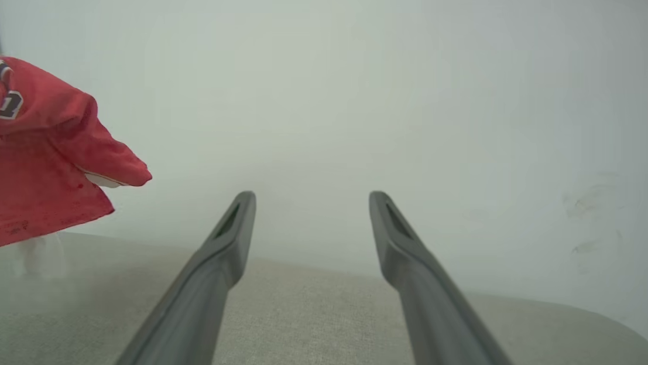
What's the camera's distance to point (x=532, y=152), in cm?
53.2
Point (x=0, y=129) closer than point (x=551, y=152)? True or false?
true
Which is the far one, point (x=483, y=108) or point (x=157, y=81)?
point (x=157, y=81)
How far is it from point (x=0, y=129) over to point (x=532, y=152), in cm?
70.7
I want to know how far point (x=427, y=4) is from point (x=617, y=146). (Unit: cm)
41.8
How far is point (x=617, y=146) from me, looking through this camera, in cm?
50.7
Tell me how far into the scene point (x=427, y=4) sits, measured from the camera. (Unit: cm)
50.3
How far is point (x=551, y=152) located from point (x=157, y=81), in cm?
81.5
